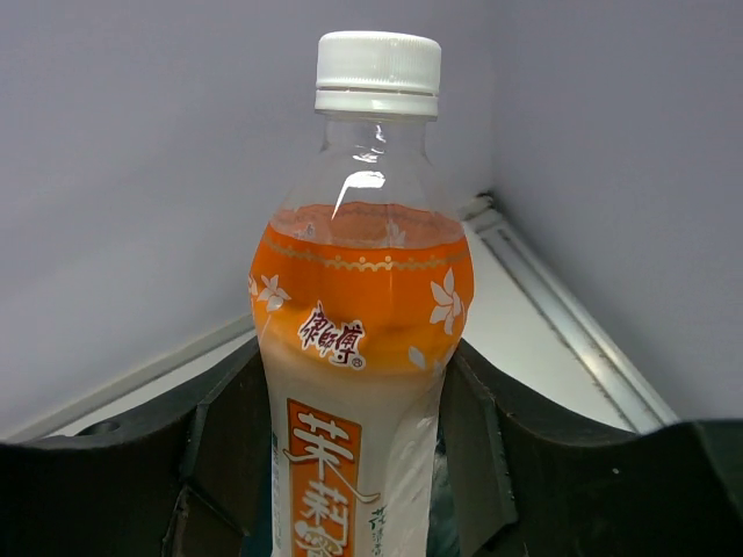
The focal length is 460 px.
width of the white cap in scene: 0.7 in
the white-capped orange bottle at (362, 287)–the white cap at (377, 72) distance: 1.9 in
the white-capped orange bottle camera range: 4.1 in
